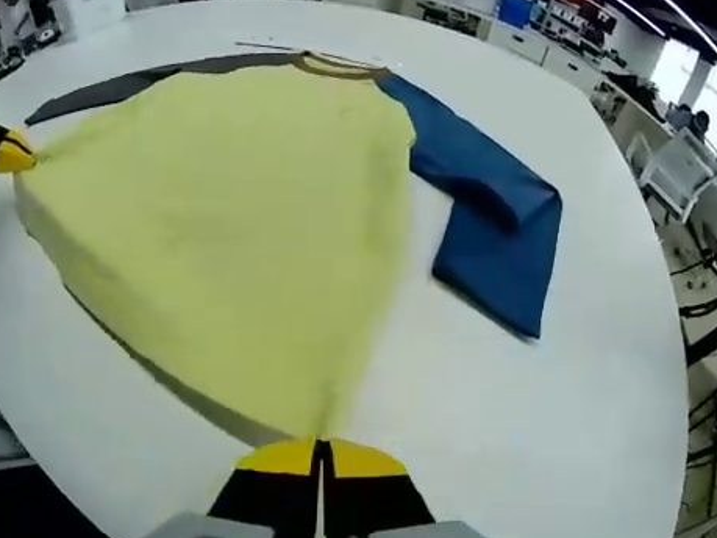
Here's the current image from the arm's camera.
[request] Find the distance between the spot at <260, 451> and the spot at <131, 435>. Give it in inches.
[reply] 3.5
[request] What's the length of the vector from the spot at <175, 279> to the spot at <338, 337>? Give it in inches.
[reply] 4.0
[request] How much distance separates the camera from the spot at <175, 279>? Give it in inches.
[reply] 6.8
